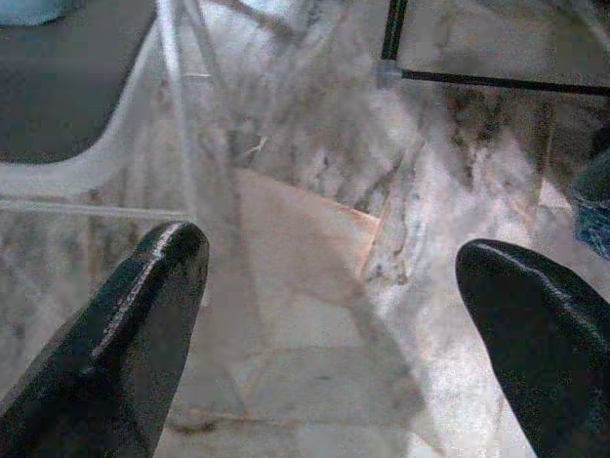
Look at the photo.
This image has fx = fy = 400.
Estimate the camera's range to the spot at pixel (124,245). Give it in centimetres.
I'd estimate 78.2 cm.
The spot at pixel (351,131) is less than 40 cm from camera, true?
no
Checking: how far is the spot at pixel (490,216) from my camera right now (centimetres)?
82.0 cm or so.
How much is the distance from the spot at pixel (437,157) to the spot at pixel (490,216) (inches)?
The distance is about 6.7 in.
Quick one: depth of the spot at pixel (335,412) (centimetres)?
Depth: 66.0 cm.
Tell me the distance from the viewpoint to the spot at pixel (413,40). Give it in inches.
Approximately 41.1 in.
